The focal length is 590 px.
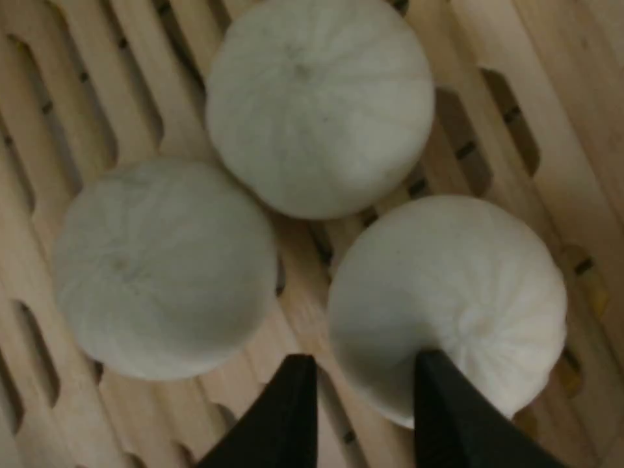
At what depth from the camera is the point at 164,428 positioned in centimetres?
16.0

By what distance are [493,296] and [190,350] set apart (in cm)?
6.5

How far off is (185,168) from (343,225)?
42 mm

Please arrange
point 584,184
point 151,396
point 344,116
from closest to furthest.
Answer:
point 344,116 → point 584,184 → point 151,396

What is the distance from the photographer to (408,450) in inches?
5.79

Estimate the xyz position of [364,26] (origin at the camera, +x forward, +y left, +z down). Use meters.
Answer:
(0.122, -0.011, -0.043)

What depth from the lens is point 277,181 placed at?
126 millimetres

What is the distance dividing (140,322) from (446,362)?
0.063 meters

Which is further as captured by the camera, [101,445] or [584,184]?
[101,445]

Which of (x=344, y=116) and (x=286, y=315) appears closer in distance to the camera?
(x=344, y=116)

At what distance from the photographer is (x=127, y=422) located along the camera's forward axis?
0.163 m

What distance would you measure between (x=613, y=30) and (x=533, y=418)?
0.301ft

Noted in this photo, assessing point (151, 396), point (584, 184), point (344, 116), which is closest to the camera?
point (344, 116)

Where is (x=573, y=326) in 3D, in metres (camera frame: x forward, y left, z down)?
(0.139, -0.063, 0.022)

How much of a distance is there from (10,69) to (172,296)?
0.097 meters

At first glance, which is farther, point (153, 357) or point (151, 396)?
point (151, 396)

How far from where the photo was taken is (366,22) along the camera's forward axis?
0.123 metres

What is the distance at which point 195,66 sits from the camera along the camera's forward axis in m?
0.167

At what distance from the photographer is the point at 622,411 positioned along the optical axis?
0.132 m

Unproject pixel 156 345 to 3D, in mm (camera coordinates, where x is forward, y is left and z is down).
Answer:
(127, 33, 24)

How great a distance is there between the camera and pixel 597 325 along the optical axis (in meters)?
0.138

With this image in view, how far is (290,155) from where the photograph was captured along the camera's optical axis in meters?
0.123

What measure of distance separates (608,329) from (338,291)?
6.7 cm
